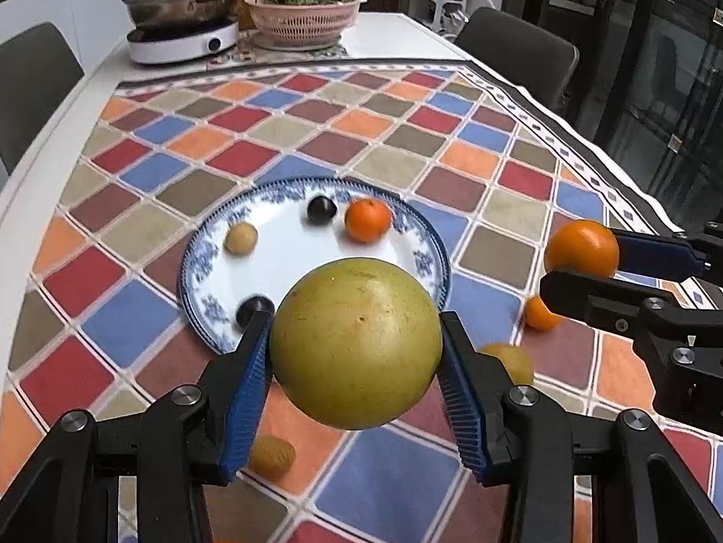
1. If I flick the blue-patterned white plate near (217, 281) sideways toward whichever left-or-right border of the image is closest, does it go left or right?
Left.
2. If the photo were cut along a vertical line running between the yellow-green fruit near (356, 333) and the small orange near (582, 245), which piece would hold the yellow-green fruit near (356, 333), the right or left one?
Left.
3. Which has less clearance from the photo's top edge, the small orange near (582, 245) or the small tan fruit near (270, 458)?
The small orange.
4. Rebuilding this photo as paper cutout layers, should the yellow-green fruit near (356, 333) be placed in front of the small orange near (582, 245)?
Yes.
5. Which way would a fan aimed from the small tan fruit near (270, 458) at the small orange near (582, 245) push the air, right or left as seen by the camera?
Right.
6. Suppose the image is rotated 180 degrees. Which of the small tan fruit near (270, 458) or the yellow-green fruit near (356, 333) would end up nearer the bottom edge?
The yellow-green fruit.
